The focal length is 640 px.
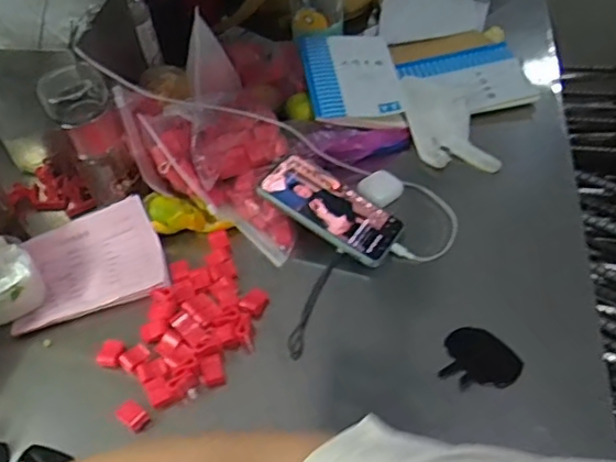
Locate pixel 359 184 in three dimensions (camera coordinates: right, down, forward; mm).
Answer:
(60, -55, 755)

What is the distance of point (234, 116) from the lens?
2.514 ft

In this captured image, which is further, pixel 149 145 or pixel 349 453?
pixel 149 145

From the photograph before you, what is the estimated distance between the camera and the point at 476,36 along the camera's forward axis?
90.6 centimetres

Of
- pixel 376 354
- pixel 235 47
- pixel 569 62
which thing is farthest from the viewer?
pixel 569 62

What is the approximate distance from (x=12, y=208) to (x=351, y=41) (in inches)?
18.93

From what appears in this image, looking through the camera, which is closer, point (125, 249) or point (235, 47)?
point (125, 249)

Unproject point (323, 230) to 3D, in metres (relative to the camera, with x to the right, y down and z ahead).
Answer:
(0.017, -0.001, 0.690)

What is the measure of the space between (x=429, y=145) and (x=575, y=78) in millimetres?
747

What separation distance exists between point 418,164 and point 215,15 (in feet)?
1.484

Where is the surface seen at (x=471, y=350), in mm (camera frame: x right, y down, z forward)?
(163, 119, 640)

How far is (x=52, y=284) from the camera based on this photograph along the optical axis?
2.426ft

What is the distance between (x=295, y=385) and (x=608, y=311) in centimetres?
58.2

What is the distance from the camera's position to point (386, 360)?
110.8 centimetres

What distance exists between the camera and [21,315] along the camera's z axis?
27.28 inches

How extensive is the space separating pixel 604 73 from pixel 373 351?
73.6cm

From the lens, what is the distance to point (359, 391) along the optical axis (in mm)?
1163

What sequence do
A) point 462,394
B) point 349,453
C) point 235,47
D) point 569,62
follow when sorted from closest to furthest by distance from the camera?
point 349,453 < point 462,394 < point 235,47 < point 569,62

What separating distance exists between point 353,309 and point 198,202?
1.466 ft

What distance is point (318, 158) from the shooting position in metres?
0.780

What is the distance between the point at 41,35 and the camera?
0.674m

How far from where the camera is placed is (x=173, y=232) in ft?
2.447
